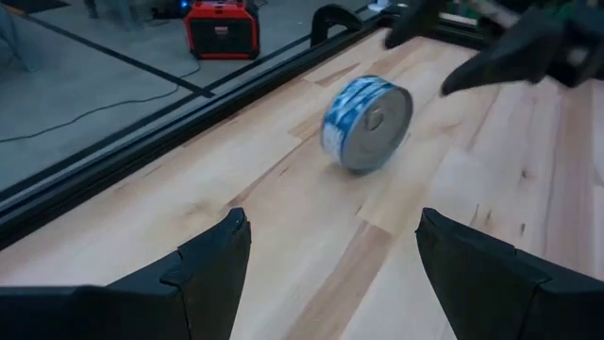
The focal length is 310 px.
depth of the surface at (91, 61) (centimetres) = 239
viewer distance to the surface at (64, 139) (centimetres) = 170
distance from camera to the tin at pixel (369, 121) (centimetres) = 26
the surface at (556, 105) z distance from camera (centimetres) = 42
